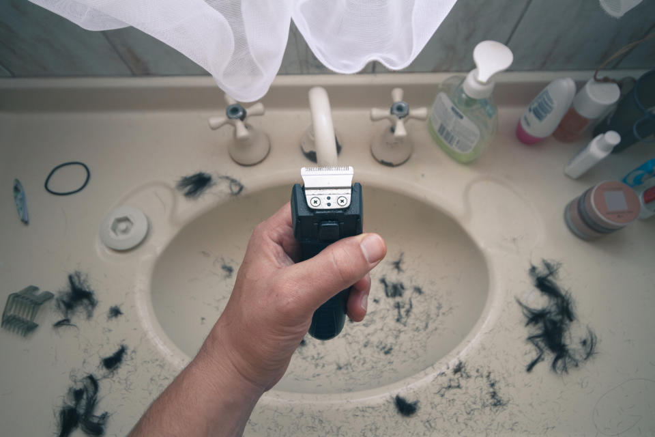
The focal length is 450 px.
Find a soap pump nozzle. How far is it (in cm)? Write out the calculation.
Position in the image: (486, 68)
Opposite edges: (471, 97), (500, 43)
Size in pixels = √((500 − 471)² + (97 − 43)²) = 61 px
True size ≈ 6.3 cm
Depth = focal length × true size ÷ size in pixels = 450 × 6.3 ÷ 61 = 46.5 cm
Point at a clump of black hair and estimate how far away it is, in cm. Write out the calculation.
Position in the image: (555, 323)
Opposite edges: (542, 261), (567, 371)
Size in pixels = √((567 − 542)² + (371 − 261)²) = 113 px
True size ≈ 11.9 cm
Depth = focal length × true size ÷ size in pixels = 450 × 11.9 ÷ 113 = 47.4 cm
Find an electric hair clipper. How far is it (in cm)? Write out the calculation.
Position in the image: (324, 228)
Opposite edges: (325, 166), (327, 339)
Size in pixels = √((327 − 325)² + (339 − 166)²) = 173 px
True size ≈ 13.4 cm
Depth = focal length × true size ÷ size in pixels = 450 × 13.4 ÷ 173 = 34.9 cm
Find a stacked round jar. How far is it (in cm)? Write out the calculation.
Position in the image: (602, 210)
Opposite edges: (566, 224), (636, 196)
Size in pixels = √((636 − 566)² + (224 − 196)²) = 75 px
True size ≈ 8.1 cm
Depth = focal length × true size ÷ size in pixels = 450 × 8.1 ÷ 75 = 48.6 cm
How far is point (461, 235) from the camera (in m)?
0.539
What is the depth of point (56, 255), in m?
0.520
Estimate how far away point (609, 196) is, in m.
0.486
